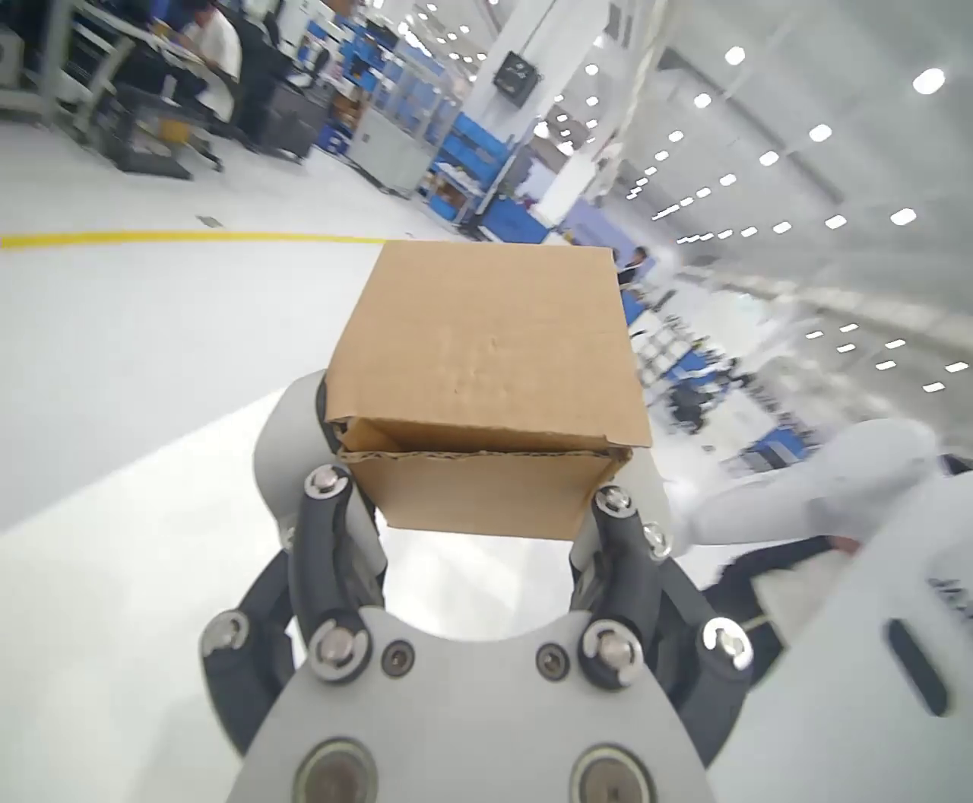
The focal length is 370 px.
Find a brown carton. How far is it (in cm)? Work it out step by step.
Location: (484, 391)
Opposite edges: (327, 382), (642, 396)
Size in pixels = √((642 − 327)² + (396 − 382)²) = 315 px
True size ≈ 7.8 cm
Depth = focal length × true size ÷ size in pixels = 370 × 7.8 ÷ 315 = 9.2 cm
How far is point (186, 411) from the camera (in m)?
1.252
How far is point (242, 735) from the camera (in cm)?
5.7
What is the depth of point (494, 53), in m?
5.412
